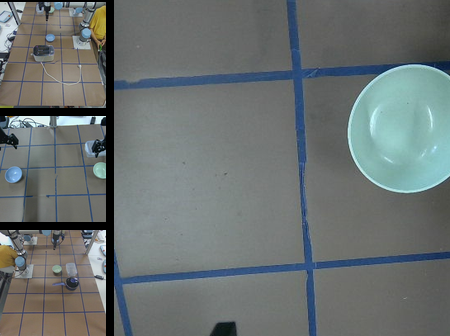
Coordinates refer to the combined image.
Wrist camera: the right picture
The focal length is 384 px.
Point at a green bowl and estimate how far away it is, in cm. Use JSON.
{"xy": [411, 128], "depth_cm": 45.6}
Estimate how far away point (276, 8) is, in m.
0.418
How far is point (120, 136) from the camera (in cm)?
44.3
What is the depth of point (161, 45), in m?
0.421
